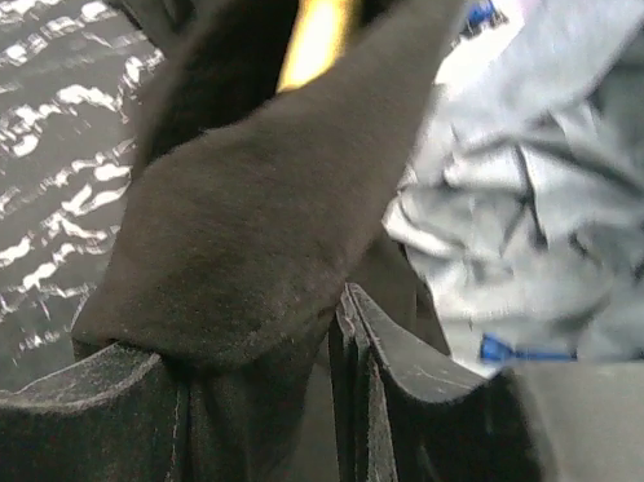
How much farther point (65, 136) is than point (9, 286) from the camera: 6.7 cm.
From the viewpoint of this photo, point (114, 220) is 47.7 cm away.
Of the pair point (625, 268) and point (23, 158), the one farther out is point (23, 158).
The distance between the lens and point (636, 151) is 42.6 cm.
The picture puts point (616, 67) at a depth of 44.9 cm.
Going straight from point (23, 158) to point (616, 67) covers 56.2 cm.
